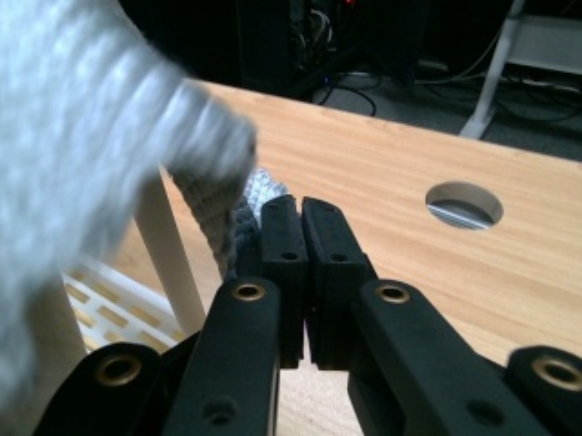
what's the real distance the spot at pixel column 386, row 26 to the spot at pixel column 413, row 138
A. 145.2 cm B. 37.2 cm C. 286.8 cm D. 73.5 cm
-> A
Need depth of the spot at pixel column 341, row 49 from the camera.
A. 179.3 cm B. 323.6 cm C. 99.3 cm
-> A
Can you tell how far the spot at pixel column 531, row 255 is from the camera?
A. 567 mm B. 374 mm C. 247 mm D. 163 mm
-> C
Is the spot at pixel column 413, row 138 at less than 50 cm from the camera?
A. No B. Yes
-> B
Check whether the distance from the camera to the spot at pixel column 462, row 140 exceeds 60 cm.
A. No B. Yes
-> A
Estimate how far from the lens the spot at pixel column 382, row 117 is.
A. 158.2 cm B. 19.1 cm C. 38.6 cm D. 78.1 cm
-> A
